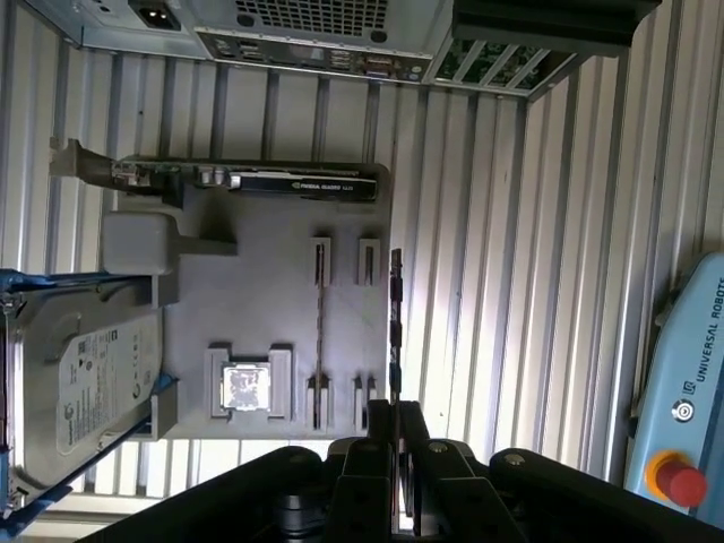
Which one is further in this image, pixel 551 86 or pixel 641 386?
pixel 641 386

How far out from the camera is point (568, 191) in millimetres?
356

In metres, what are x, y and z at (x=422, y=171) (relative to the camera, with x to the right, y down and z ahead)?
(0.046, -0.081, 0.347)

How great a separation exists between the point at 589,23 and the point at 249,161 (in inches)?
9.20

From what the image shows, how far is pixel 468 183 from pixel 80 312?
0.275 metres

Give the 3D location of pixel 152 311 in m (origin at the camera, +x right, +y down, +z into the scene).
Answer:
(-0.149, 0.025, 0.314)

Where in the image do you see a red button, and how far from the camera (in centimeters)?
(682,483), 31.5 centimeters

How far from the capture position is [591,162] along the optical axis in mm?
356

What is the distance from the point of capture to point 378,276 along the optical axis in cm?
34.1

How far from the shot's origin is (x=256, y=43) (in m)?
0.293

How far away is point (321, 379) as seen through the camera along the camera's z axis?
34.5 cm

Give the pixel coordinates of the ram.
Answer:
(395, 317)

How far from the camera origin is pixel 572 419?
36.7 centimetres

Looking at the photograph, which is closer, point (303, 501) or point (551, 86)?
point (303, 501)

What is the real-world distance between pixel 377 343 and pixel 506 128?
0.196 m

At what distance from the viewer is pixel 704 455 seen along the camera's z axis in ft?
1.114

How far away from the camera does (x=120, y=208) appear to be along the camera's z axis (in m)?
0.331

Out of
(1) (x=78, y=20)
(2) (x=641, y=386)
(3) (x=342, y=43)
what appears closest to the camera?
(3) (x=342, y=43)

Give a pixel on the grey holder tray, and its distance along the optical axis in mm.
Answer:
[272,283], 340 mm

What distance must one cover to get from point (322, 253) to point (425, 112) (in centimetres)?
13.6
